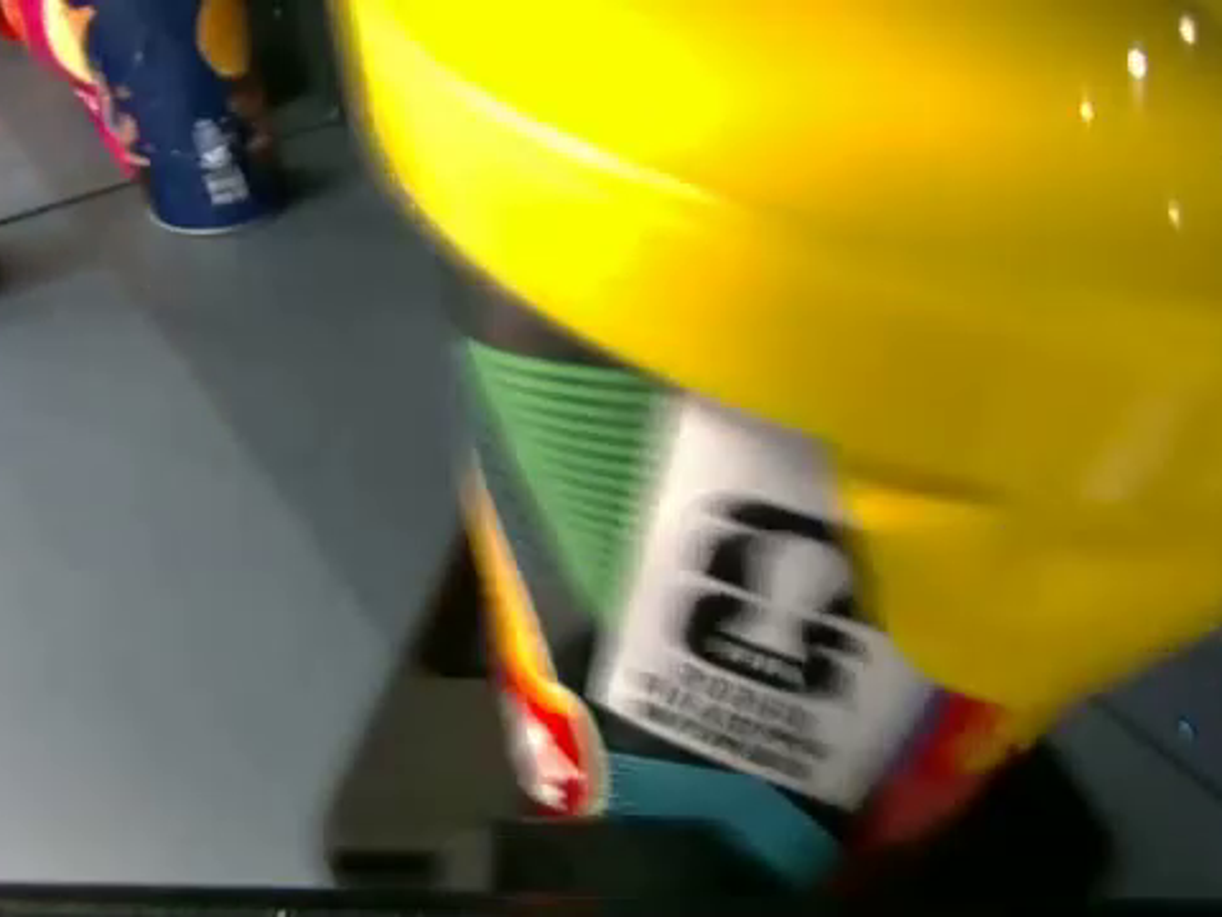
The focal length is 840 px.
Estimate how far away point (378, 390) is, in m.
0.333
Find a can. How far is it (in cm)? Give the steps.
Location: (171, 49)
Opposite edges: (111, 125), (262, 92)
Apparent span = sqrt((262 - 111)**2 + (125 - 92)**2) = 155 px
Physical span ~ 6.4 cm
Depth = focal length * physical span / apparent span = 840 * 6.4 / 155 = 34.7 cm
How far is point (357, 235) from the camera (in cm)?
40.4
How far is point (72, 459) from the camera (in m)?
0.301
